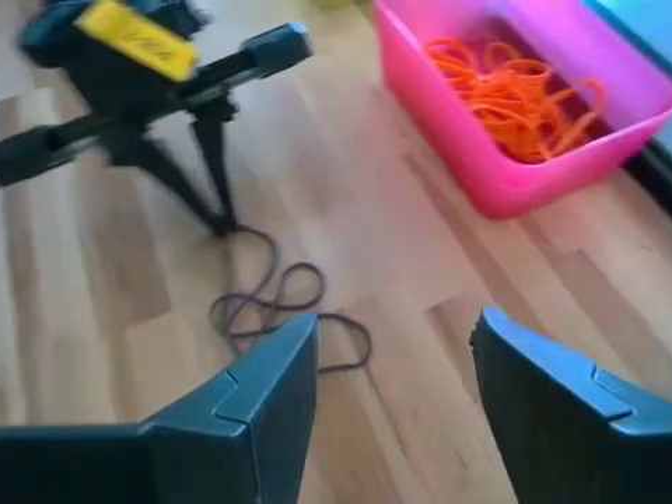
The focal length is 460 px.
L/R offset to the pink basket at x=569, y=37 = right 13.9cm
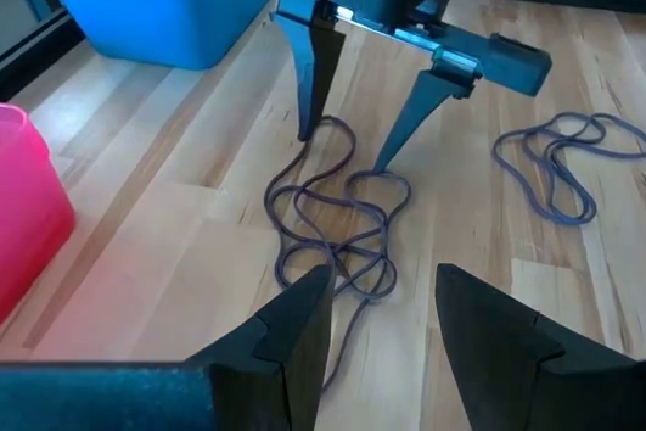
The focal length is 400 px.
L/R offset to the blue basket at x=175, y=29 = left 14.3cm
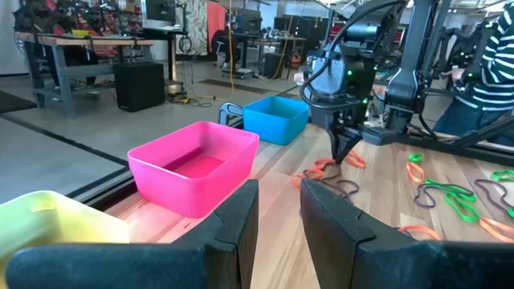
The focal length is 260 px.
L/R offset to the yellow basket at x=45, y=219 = left 21.9cm
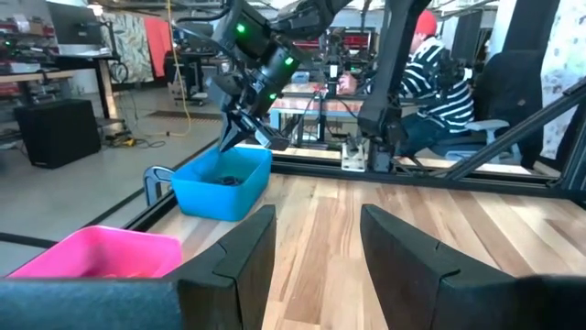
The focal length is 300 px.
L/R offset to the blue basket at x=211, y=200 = left 14.2cm
